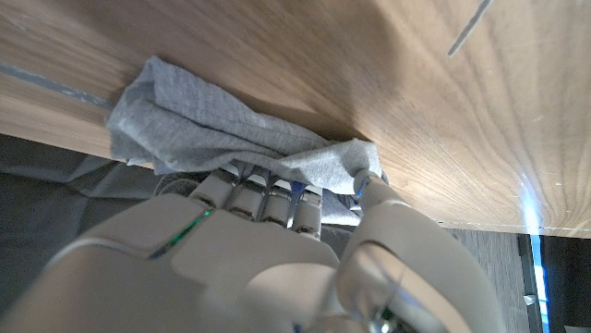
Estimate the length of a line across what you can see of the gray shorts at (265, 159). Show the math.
Actual size ≈ 13.1 cm
Opposite edges: (118, 100), (350, 194)
Apparent size = √((350 - 118)² + (194 - 100)²) = 250 px
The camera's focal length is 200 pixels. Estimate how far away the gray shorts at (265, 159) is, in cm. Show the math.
Depth = focal length · actual size / apparent size = 200 · 13.1 / 250 = 10.5 cm
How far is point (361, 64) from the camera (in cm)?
8.5
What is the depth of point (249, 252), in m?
0.065
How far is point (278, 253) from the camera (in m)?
0.066
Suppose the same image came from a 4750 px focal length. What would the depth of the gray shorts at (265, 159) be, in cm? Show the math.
Depth = focal length · actual size / apparent size = 4750 · 13.1 / 250 = 248.9 cm
